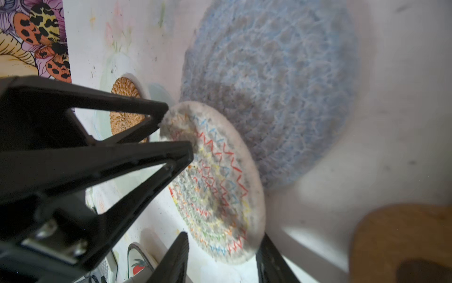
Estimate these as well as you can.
You point straight at the grey-blue coaster near (270, 65) after moving 2.5 cm to the right and 8.7 cm up.
In the pointing direction, the distance still to close between the jaws and the grey-blue coaster near (270, 65) is 2.2 cm.
